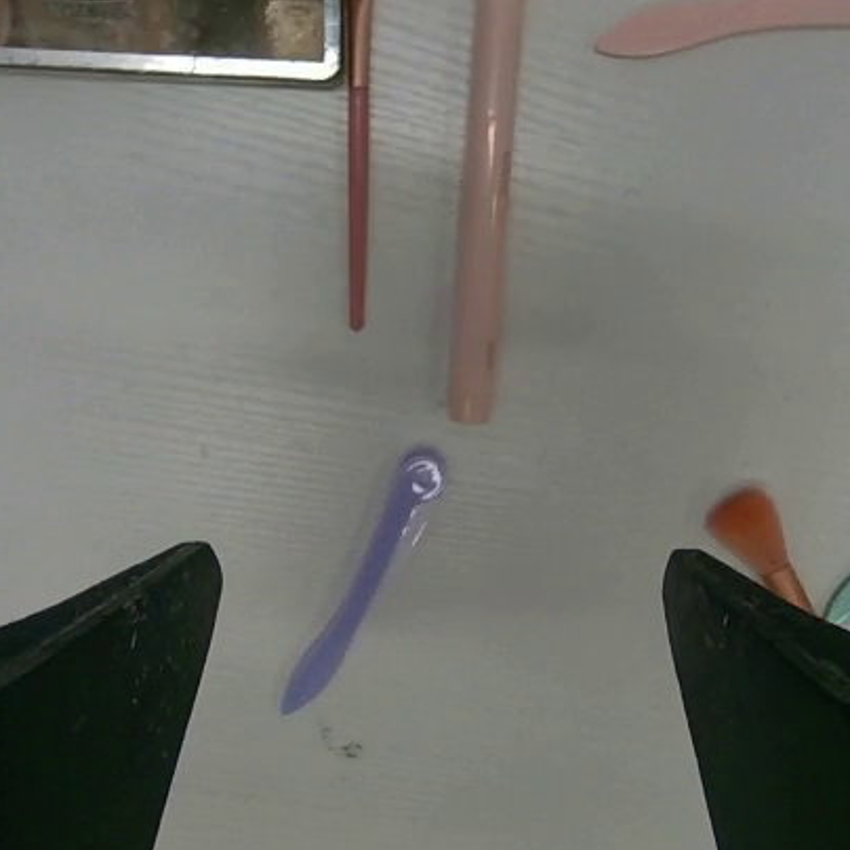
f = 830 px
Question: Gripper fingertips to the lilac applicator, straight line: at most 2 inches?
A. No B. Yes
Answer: A. No

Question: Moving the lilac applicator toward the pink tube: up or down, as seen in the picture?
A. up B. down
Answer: A. up

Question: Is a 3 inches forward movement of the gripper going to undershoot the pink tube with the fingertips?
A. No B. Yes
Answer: B. Yes

